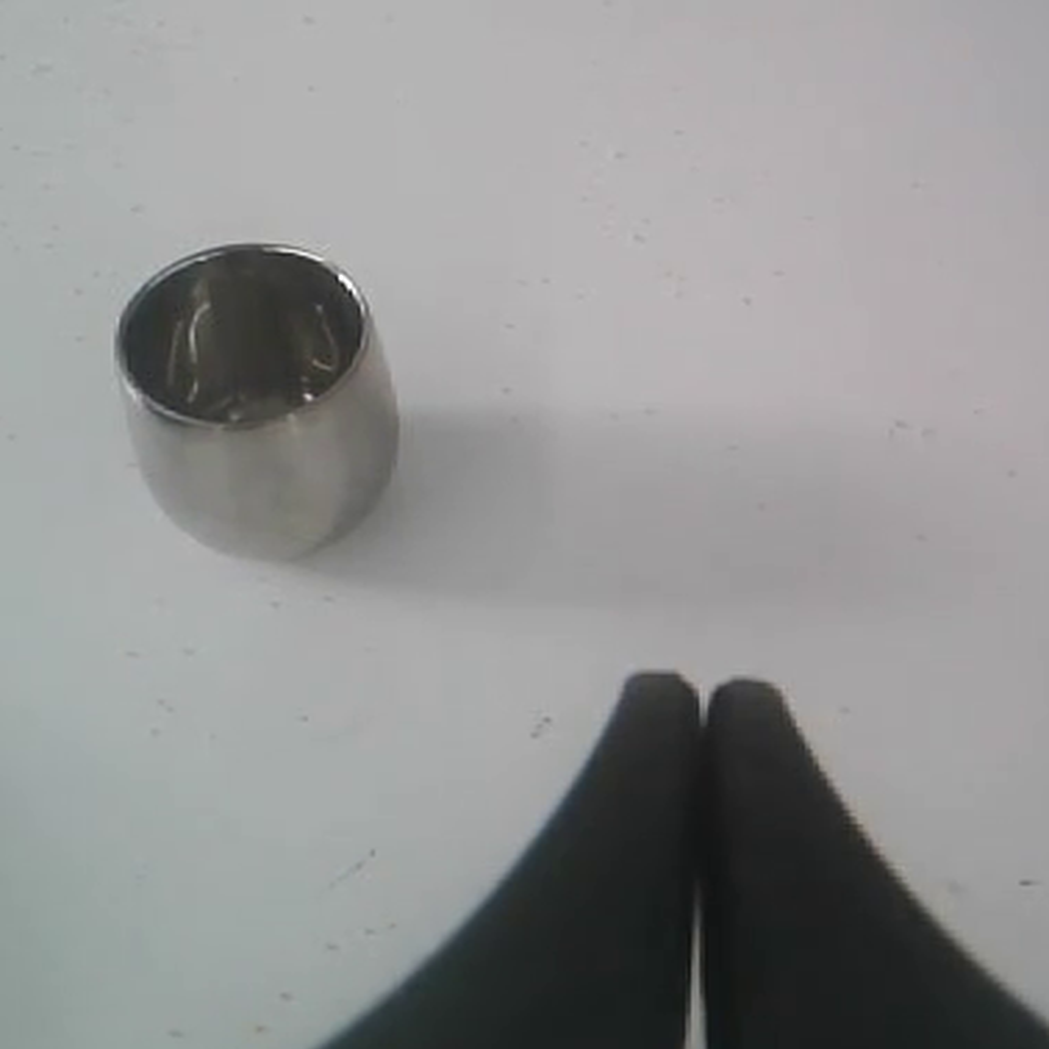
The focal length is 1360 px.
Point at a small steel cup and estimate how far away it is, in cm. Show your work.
Location: (248, 351)
Edge pixels: (214, 251), (304, 552)
Apparent span = √((304 − 214)² + (552 − 251)²) = 314 px
Physical span ≈ 9.1 cm
Depth = focal length × physical span / apparent span = 1360 × 9.1 / 314 = 39.4 cm
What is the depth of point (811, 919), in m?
0.080
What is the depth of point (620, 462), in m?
0.456
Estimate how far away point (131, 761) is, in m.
0.380
